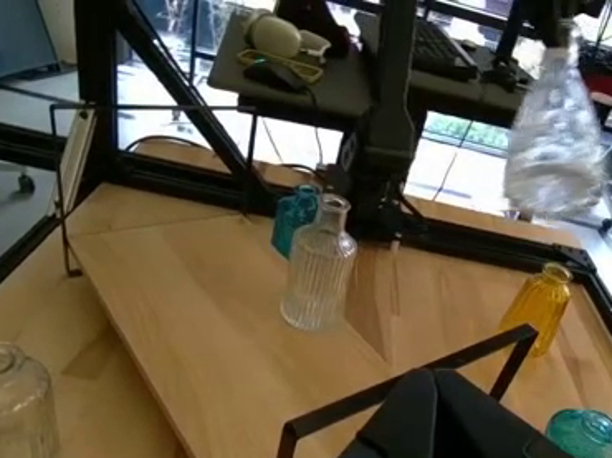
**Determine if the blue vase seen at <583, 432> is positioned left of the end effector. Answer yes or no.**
No.

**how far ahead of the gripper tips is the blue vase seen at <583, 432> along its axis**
Roughly 27.4 centimeters.

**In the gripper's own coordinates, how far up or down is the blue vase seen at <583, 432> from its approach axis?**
20.0 centimeters down.

